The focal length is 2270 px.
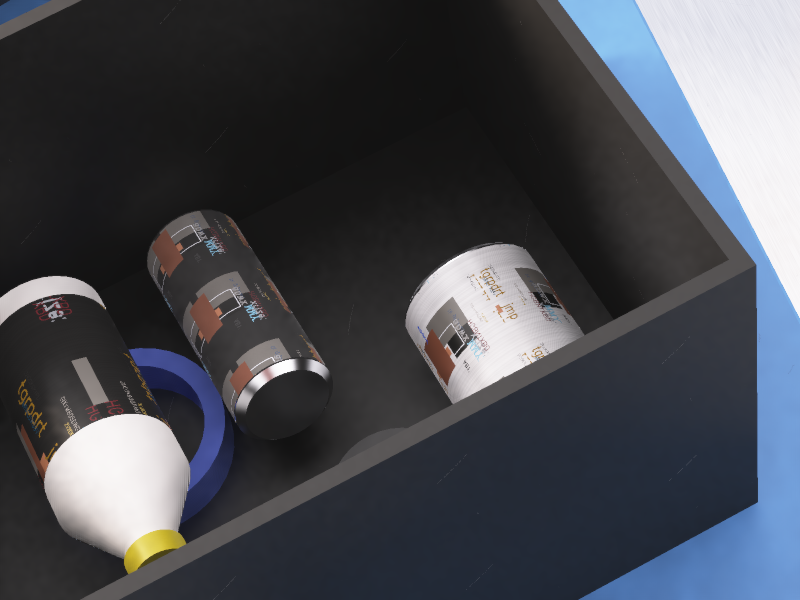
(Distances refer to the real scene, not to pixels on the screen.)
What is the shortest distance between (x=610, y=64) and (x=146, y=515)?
1.321 ft

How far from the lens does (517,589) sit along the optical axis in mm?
1068

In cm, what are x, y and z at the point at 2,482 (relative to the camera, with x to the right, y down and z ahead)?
(-20.8, 9.5, 118.6)

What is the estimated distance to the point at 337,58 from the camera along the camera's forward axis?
1187 millimetres

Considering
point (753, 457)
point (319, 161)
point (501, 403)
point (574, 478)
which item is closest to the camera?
point (501, 403)

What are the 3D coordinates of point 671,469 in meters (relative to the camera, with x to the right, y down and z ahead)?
(0.126, 0.078, 1.049)

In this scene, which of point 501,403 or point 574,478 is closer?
point 501,403

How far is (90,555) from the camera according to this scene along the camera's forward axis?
1.156 metres

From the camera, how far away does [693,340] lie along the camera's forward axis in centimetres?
96.3

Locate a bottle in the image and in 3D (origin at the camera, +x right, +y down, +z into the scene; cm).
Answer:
(90,422), at (-14.6, 5.8, 106.9)

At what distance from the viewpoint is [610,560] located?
1.093 meters

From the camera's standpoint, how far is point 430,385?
118.2 centimetres

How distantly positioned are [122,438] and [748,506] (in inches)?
12.24

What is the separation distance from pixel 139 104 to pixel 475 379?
0.719ft

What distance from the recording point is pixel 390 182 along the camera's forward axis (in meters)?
1.253

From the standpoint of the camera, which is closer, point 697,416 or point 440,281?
point 697,416

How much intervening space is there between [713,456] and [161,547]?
260 mm

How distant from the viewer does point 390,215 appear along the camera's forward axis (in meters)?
1.241
